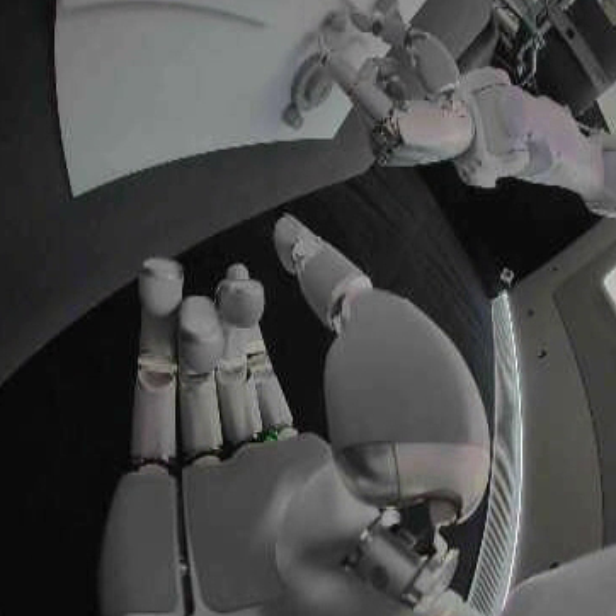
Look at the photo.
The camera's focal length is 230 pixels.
Q1. What's the distance from my viewpoint to the spot at x=143, y=121? (in inches)
A1. 4.7 inches

Q2. For this image, determine the depth of the spot at x=257, y=80. (in inches)
A2. 6.7 inches

Q3. Along the viewing direction, how far away is the spot at x=264, y=201? (in inches)
A3. 15.6 inches

Q4. Roughly how much farther back than the spot at x=119, y=230 is the spot at x=254, y=208? (in inches)
A4. 7.8 inches

Q5. Can you tell how far the spot at x=353, y=193 is from the camera? (in inches)
A5. 67.1 inches

Q6. At what distance from the camera does the spot at x=373, y=222 appear? (in inches)
A6. 67.7 inches

Q7. What's the spatial distance between the spot at x=254, y=208 and the spot at x=257, y=80? (in inches)
A7. 8.5 inches

